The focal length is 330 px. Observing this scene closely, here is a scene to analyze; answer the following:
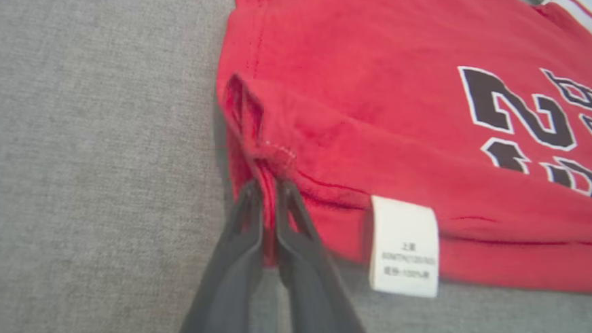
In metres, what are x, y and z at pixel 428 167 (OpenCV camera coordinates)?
(0.057, 0.000, 0.146)

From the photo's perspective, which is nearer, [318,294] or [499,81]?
[318,294]

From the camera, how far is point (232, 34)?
156 mm

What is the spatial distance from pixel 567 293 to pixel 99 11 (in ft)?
0.875

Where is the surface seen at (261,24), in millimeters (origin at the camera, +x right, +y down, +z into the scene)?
(-17, -71, 162)

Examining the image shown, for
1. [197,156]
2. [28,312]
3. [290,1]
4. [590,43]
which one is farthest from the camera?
[590,43]

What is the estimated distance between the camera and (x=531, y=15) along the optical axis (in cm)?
27.3

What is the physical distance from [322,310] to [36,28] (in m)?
0.163

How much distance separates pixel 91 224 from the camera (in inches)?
4.30

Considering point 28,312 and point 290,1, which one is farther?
point 290,1

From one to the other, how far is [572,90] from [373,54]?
6.39 inches

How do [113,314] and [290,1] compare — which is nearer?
[113,314]

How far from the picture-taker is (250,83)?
0.122 m

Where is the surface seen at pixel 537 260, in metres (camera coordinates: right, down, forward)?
(0.112, 0.043, 0.157)

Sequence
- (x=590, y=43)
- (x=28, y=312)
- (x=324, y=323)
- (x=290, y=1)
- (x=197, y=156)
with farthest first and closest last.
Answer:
(x=590, y=43), (x=290, y=1), (x=197, y=156), (x=28, y=312), (x=324, y=323)

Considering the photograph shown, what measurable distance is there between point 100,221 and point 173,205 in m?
0.025

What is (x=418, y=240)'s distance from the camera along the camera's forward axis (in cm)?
11.7

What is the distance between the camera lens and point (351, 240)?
121 mm

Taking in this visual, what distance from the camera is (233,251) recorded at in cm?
7.6

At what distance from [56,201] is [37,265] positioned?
0.022 metres

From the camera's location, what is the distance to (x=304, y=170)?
12.0 centimetres

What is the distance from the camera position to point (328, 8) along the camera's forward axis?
18.4 cm

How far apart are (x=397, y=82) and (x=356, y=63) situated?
0.080 ft
